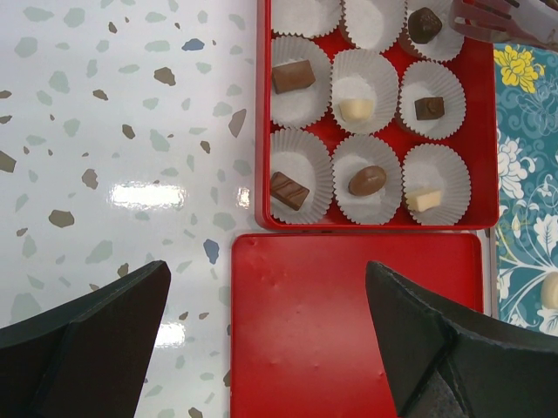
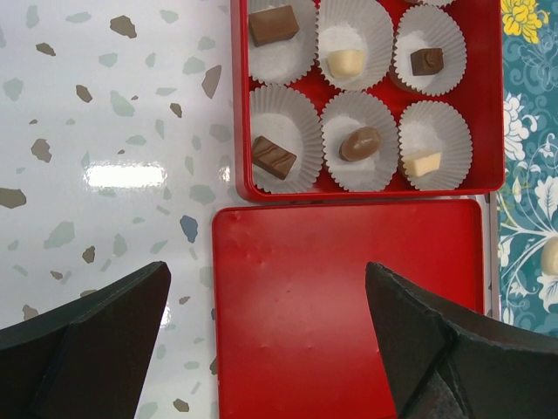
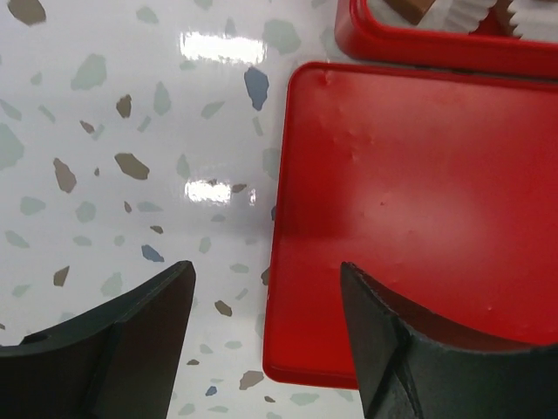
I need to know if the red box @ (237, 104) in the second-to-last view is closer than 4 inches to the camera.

No.

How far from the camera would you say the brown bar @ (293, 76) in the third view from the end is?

Approximately 11.8 inches.

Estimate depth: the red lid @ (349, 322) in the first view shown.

Approximately 12.5 inches.

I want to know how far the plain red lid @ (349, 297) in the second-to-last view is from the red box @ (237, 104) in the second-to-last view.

Approximately 7.2 inches.

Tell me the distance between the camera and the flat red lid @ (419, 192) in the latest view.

Approximately 7.6 inches.

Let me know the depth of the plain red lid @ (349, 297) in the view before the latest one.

Approximately 11.7 inches.

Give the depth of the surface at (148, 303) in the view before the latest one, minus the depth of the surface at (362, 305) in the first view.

-7.8 inches.

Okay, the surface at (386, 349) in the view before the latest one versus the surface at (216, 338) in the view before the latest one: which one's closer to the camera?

The surface at (386, 349) in the view before the latest one.

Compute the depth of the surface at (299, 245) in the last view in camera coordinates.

Approximately 8.1 inches.

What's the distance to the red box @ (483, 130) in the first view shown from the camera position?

Approximately 11.7 inches.

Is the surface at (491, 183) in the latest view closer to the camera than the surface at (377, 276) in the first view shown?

No.

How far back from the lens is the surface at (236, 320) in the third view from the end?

Approximately 11.7 inches.

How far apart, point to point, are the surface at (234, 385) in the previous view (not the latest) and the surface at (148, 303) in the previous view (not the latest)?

Approximately 7.2 inches.

